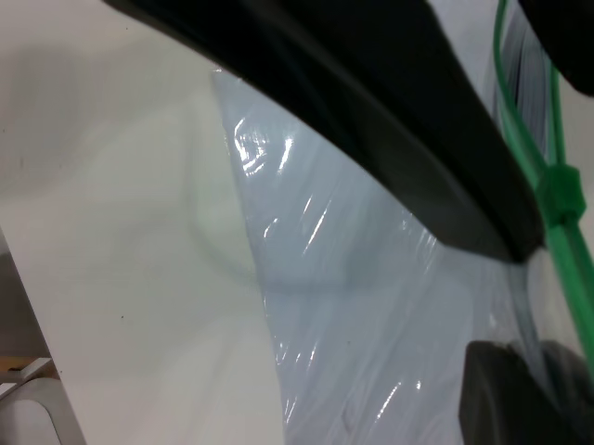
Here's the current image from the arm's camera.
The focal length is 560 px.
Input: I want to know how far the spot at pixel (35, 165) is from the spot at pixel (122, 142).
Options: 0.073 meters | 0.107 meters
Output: 0.073 meters
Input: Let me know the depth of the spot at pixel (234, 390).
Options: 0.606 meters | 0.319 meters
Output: 0.319 meters
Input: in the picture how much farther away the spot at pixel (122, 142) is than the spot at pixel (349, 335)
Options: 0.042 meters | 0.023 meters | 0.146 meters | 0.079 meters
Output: 0.079 meters
